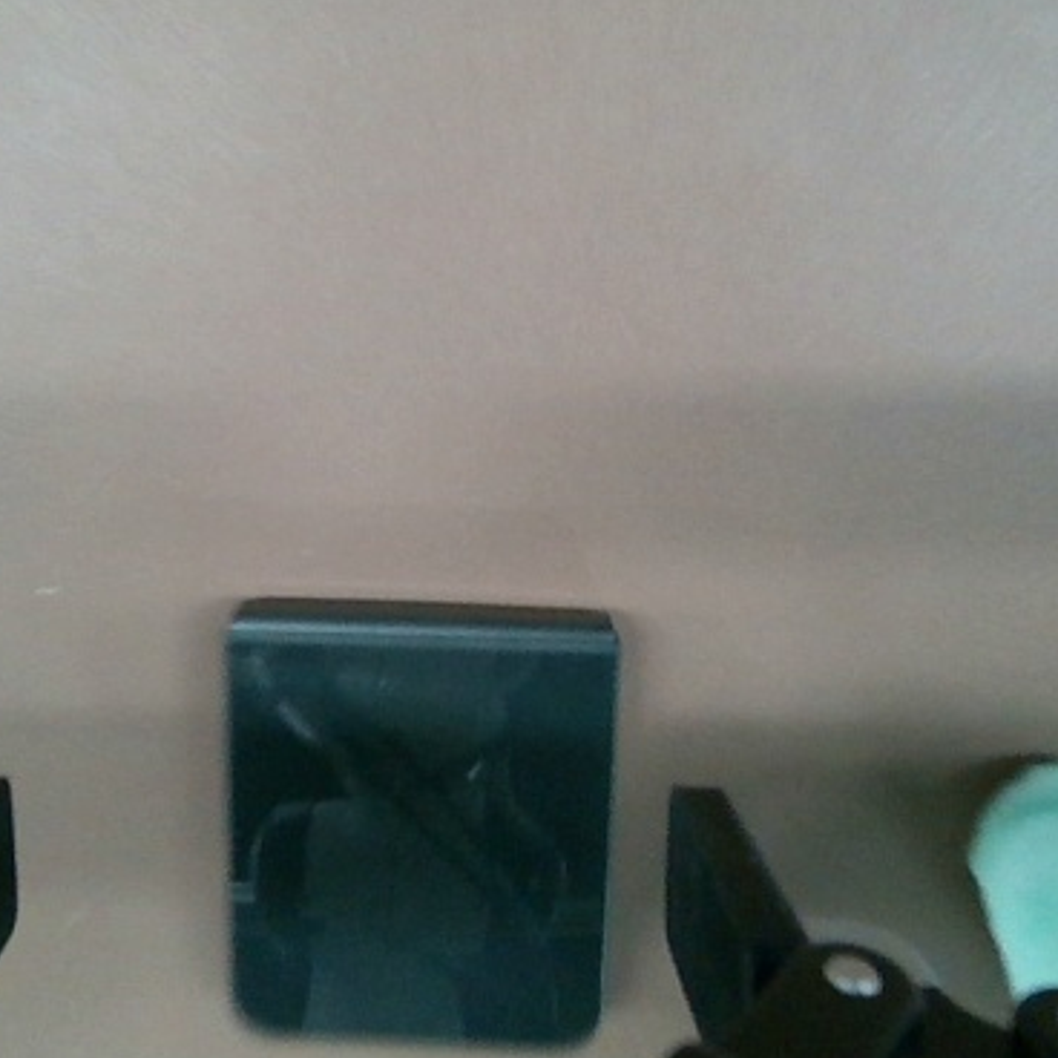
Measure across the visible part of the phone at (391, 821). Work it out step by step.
Real size ≈ 7.2 cm
Edges: (229, 814), (608, 832)
Size in the image = √((608 − 229)² + (832 − 814)²) = 379 px
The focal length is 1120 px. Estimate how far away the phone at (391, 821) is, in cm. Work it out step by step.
Distance from the camera = focal length × real size / size in the image = 1120 × 7.2 / 379 = 21.3 cm
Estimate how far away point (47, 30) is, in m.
0.206
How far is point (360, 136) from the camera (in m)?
0.206
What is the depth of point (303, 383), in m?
0.213
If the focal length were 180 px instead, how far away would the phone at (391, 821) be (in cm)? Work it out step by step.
Distance from the camera = focal length × real size / size in the image = 180 × 7.2 / 379 = 3.4 cm
